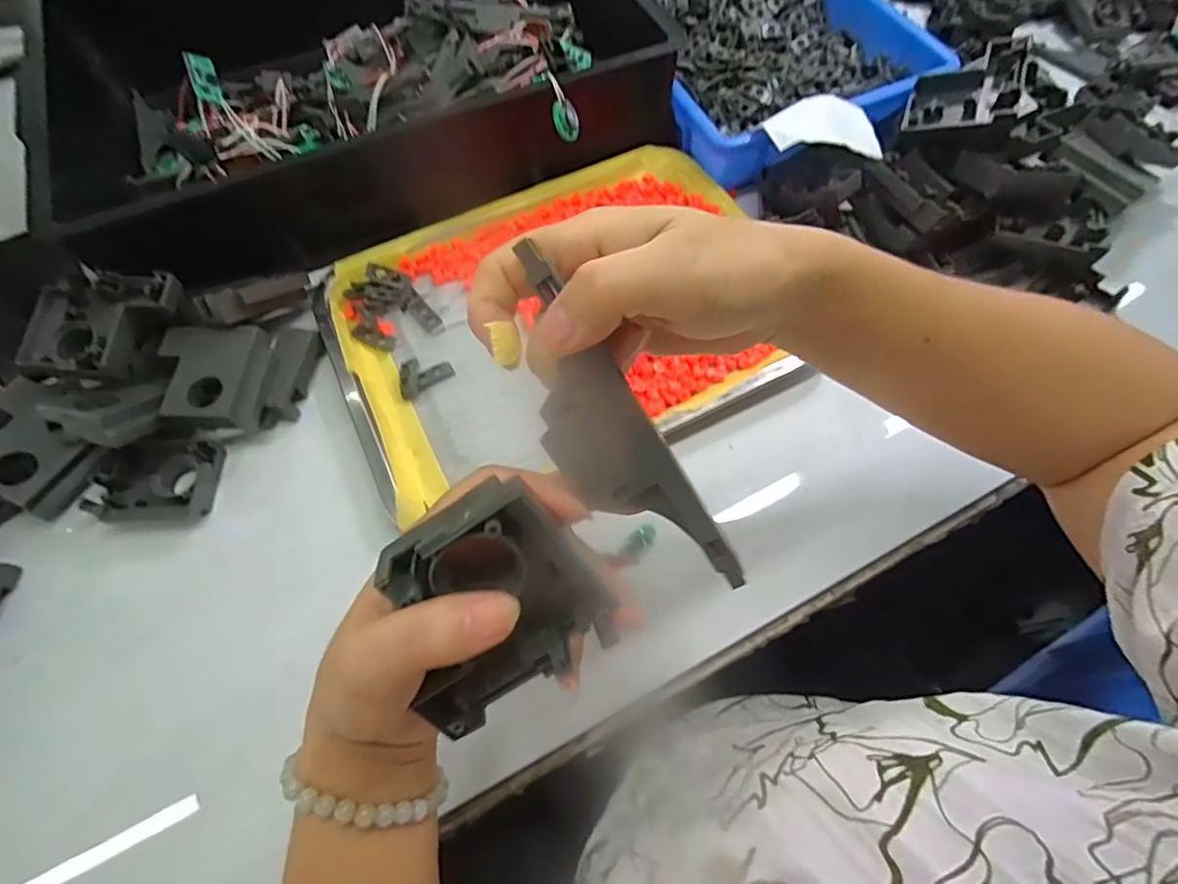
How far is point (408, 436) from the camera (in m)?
0.428
